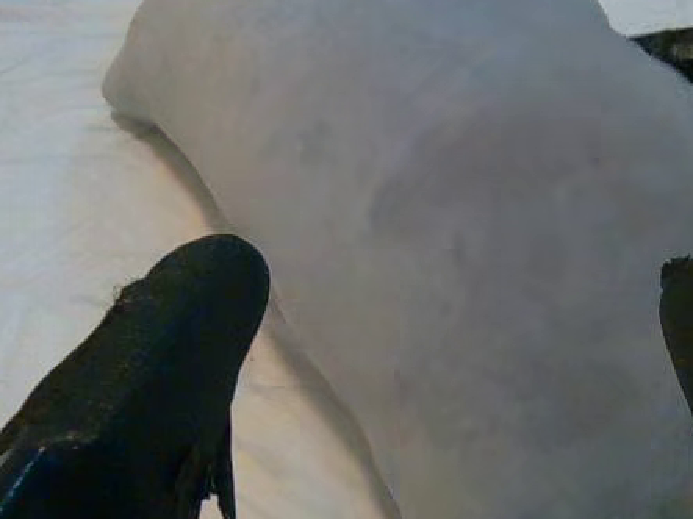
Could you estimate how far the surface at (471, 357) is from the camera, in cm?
21.0 centimeters

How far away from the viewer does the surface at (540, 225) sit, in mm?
205 millimeters

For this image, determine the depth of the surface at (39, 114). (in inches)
19.4 inches

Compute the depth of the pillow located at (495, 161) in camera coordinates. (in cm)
21.3 centimeters

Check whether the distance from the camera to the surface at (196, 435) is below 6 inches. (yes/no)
yes

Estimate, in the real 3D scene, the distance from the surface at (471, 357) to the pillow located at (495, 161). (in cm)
6.6 centimeters

